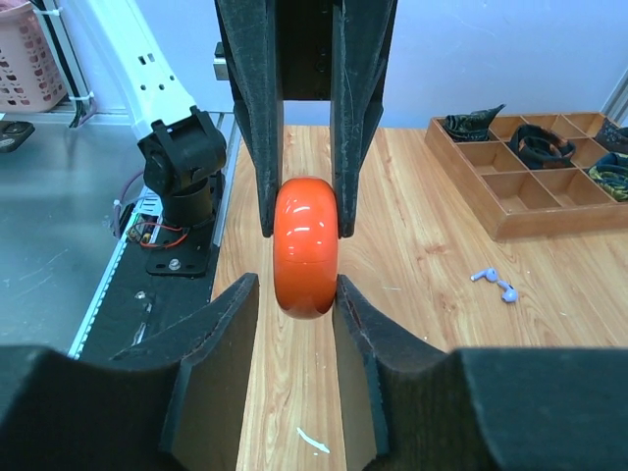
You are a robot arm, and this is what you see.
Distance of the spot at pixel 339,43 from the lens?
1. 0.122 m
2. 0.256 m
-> 1
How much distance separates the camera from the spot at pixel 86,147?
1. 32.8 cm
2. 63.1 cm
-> 2
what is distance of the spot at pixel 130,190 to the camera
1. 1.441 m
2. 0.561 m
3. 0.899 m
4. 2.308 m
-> 2
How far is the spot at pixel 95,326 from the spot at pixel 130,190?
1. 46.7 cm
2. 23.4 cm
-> 2
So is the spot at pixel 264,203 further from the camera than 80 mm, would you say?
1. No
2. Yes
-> 2
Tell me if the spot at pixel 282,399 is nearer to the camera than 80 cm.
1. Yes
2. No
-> 1
